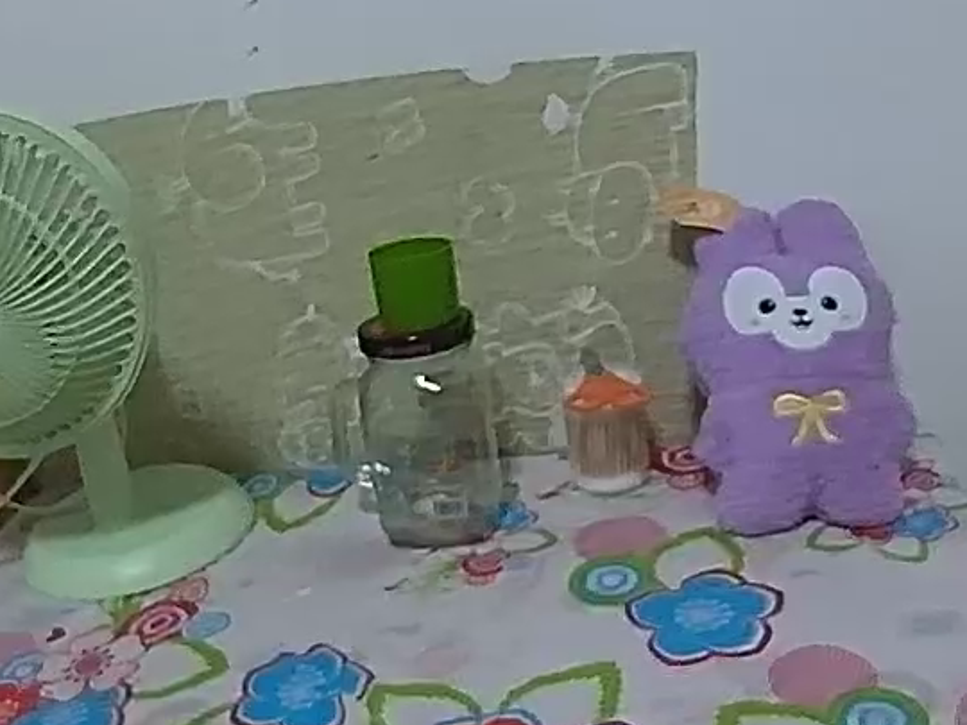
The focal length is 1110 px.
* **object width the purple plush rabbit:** 0.121 meters
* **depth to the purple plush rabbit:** 0.680 meters
